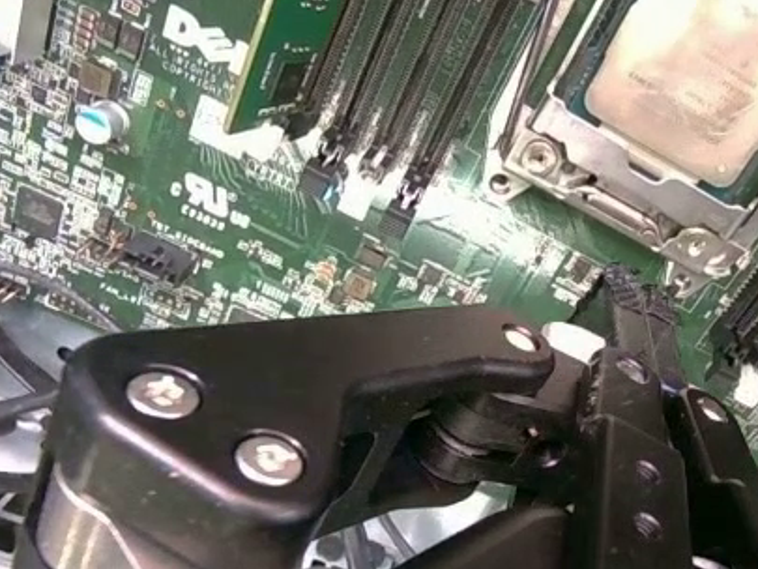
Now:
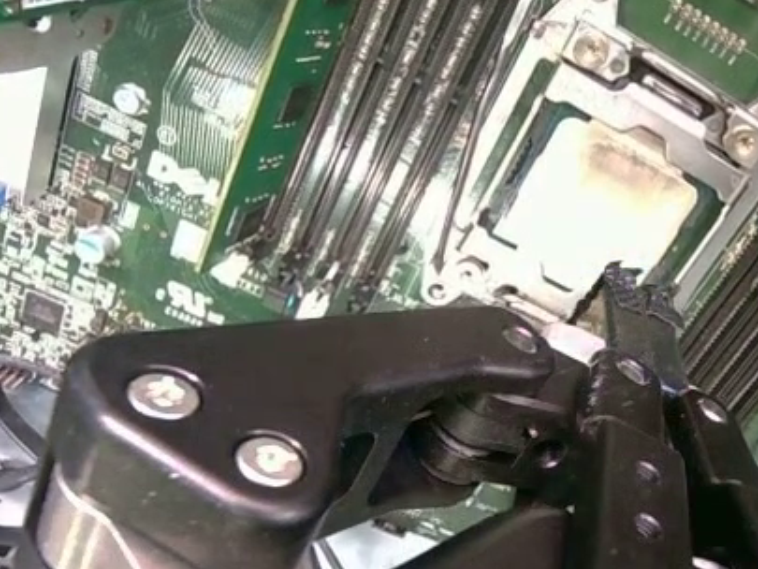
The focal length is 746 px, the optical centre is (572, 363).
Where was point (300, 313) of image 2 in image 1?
[343, 200]
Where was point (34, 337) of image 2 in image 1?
[28, 243]
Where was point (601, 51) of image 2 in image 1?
out of view
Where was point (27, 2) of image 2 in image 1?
out of view
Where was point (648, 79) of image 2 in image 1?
out of view
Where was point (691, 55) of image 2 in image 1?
out of view
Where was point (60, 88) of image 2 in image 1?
out of view
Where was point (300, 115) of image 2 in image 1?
out of view
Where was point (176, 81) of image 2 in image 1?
out of view
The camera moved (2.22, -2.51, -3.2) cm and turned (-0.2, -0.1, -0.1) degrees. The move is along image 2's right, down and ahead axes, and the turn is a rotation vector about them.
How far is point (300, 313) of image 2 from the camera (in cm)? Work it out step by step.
In image 1: (343, 200)
Lens distortion: small
Without the rotation = (343, 200) rotated by (0.2, 0.1, 0.1) degrees = (345, 197)
Parallax in y = 197 - 313 = -116 px
Pixels from centre = 197 - 363 = -166 px
Depth = (focal length * move down - pixels from centre * move ahead) / parallax = (746 * (-2.51) - (-166) * (-3.2)) / (-116) = (-1872.46 - 531.2) / (-116) = -2403.66 / (-116) = 20.7 cm
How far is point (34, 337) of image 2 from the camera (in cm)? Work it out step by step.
In image 1: (28, 243)
Lens distortion: too large to triangulate
Depth by eye ~ 22.9 cm
